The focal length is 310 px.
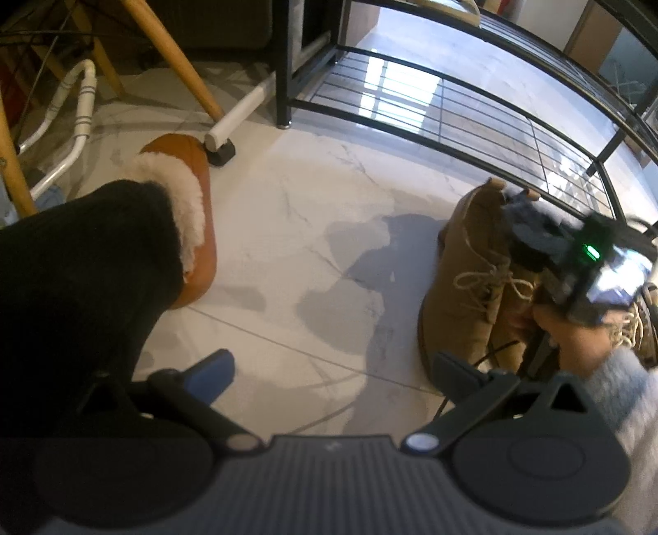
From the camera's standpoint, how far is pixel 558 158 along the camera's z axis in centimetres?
57.2

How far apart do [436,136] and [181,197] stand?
0.467m

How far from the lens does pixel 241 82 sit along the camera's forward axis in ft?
1.793

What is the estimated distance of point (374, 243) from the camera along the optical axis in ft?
1.297

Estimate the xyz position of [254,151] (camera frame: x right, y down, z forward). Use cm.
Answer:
(-12.1, -20.9, 44.9)

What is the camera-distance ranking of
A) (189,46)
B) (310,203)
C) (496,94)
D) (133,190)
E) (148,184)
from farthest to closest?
(496,94), (189,46), (310,203), (148,184), (133,190)

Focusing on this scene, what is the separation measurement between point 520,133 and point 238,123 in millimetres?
645

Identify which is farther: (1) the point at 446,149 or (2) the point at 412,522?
(1) the point at 446,149

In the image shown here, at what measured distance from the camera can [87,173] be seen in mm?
413

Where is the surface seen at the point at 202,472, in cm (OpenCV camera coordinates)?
(-2.5, 3.7, 4.7)

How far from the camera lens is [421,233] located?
16.18 inches

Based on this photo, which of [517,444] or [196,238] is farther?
[196,238]

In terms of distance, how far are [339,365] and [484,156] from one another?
48.7cm

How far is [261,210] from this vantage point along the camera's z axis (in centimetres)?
40.0

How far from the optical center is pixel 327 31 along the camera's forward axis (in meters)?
0.527

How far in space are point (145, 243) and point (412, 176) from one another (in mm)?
395

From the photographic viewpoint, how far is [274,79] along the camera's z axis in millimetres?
427

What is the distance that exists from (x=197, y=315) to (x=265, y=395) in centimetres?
12.2

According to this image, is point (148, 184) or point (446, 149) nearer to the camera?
point (148, 184)

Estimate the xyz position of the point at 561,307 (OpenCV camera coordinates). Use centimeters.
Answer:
(17.6, 2.0, 18.3)

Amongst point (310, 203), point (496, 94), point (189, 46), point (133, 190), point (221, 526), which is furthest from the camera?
point (496, 94)

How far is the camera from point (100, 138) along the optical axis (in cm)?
45.2

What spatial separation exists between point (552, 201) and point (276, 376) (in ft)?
1.698
